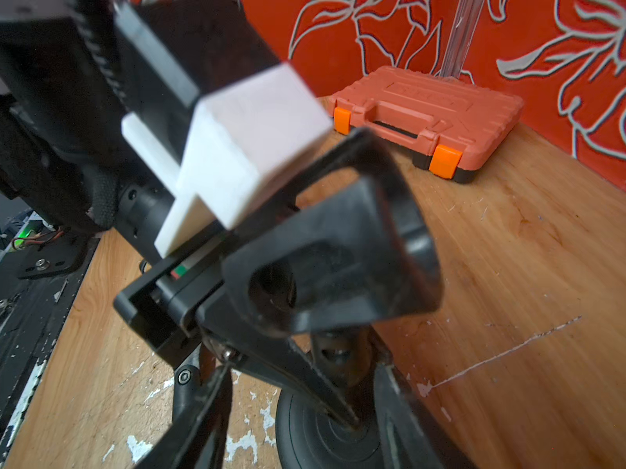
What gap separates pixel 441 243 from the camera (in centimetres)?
32.7

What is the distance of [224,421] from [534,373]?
10.93 inches

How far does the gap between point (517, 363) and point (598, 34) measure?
471mm

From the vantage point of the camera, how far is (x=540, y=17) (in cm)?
46.1

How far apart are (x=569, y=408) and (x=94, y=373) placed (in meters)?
0.41

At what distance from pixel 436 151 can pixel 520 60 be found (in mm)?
322

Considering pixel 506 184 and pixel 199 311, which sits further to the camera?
pixel 506 184

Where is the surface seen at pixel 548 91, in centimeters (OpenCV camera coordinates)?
(41.3, -23.5, 47.0)

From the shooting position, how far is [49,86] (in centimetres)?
9.9

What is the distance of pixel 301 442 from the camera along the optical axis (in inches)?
7.82

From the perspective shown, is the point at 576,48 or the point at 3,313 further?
the point at 576,48

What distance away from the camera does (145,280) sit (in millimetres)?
109

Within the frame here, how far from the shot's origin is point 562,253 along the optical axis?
312 mm

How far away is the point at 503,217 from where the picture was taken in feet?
1.15

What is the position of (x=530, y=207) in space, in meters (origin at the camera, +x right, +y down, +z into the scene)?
(0.289, -0.034, 0.358)

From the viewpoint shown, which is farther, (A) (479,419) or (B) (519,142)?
(B) (519,142)

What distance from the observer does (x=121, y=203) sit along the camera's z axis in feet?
0.47
